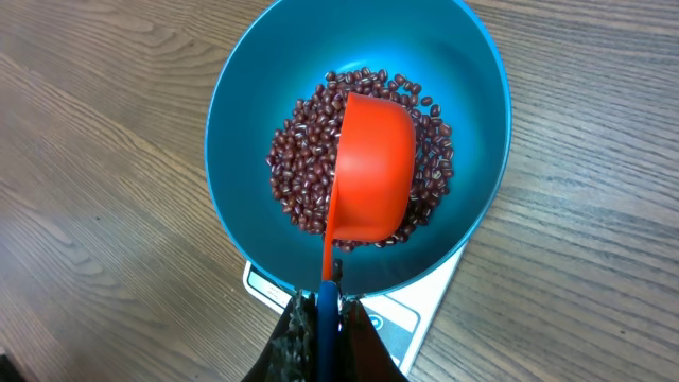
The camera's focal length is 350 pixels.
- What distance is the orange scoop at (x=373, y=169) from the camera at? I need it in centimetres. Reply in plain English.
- The orange scoop at (x=373, y=169) is at a depth of 14.8 centimetres.
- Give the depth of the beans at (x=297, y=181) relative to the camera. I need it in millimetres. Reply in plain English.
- The camera is separated from the beans at (x=297, y=181) by 229 millimetres.
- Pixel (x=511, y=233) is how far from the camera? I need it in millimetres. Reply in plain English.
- Seen from the camera, pixel (x=511, y=233) lies at a depth of 229 millimetres.
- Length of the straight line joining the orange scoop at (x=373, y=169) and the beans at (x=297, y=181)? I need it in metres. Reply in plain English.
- distance from the orange scoop at (x=373, y=169) to the beans at (x=297, y=181) is roughly 0.091 metres
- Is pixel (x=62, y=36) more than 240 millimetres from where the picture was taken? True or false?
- true
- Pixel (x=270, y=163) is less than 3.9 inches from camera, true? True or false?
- false
